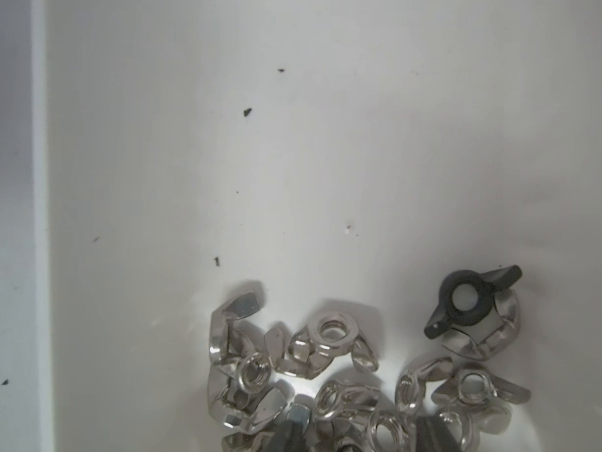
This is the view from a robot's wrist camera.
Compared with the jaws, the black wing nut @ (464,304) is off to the right.
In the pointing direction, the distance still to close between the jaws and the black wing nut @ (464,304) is 4.5 centimeters.
